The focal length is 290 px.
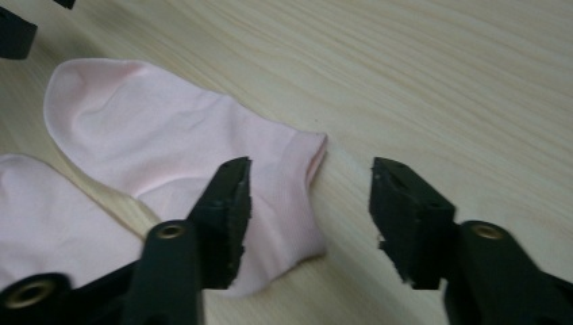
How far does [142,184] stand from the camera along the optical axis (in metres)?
0.165

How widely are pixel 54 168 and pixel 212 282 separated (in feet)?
0.533

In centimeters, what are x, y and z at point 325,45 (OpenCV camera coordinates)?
(2.6, -7.8, 19.6)

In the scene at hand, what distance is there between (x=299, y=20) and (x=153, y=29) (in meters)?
0.112

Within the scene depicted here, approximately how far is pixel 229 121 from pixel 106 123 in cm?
8.2

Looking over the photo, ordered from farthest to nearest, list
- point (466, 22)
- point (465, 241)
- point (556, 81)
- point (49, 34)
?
point (49, 34) > point (466, 22) > point (556, 81) > point (465, 241)

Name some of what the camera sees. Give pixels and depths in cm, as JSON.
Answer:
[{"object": "sock", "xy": [188, 148], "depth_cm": 17.2}]

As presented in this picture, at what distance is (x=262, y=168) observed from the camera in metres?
0.161

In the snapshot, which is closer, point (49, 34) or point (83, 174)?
point (83, 174)

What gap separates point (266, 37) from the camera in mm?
205

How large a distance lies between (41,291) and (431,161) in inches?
6.20

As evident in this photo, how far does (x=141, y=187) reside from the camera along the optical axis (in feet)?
0.539

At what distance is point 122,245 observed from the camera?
146 mm

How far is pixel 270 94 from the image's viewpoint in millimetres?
183

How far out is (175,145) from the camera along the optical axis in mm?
174

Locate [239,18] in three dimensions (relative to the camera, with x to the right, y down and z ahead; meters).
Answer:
(-0.034, -0.107, 0.217)

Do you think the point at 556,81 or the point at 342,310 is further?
the point at 556,81

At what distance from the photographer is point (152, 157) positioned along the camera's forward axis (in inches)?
6.78
